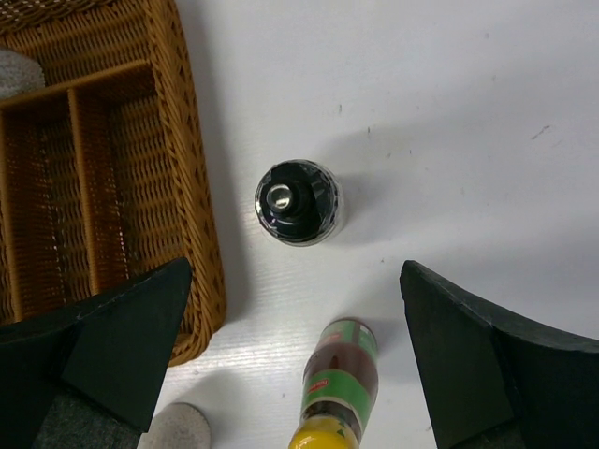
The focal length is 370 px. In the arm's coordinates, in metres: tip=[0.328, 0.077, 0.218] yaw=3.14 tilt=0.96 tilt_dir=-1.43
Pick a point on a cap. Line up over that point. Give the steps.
Cap: at (321, 432)
Going straight down, the gripper lands at: (347, 256)
Error right in the picture ≈ 0.007 m (measured in the arm's xy plane; from this camera angle, the point appears left of the landing spot)
Error up in the picture ≈ -0.075 m
Picture right, in the arm's axes = (cos(yaw), sin(yaw)) = (cos(3.14), sin(3.14)) = (-1.000, 0.002)
Picture up, in the arm's axes = (-sin(yaw), cos(yaw)) = (-0.002, -1.000)
Move = error right × picture right + error up × picture up = 0.007 × (-1.000, 0.002) + (-0.075) × (-0.002, -1.000) = (-0.007, 0.075) m
Goal = tip + move = (0.328, 0.077) + (-0.007, 0.075) = (0.321, 0.152) m
Length of the move = √((-0.007)² + 0.075²) = 0.075 m
Lined up already (within 0.02 m)? 0.075 ≥ 0.02, so no
